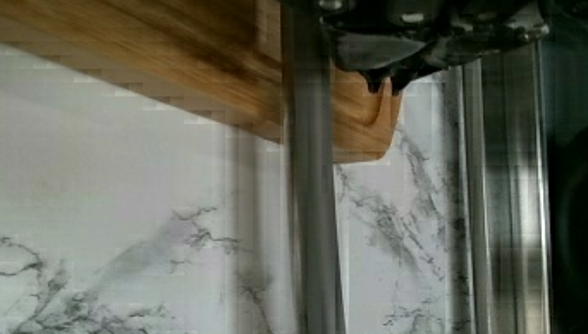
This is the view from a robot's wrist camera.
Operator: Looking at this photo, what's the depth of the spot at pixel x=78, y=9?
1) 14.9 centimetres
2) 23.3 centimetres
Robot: 1
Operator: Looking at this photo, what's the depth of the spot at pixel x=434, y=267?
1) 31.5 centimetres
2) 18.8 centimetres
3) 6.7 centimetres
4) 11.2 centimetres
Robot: 1
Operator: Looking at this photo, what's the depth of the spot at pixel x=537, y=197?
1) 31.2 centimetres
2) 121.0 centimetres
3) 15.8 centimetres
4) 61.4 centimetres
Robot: 1
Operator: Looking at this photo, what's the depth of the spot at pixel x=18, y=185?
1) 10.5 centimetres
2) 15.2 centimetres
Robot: 2
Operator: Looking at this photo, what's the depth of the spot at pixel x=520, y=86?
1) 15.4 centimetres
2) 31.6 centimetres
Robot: 2
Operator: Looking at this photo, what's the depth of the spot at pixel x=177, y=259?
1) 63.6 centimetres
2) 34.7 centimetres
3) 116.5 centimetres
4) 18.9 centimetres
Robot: 4
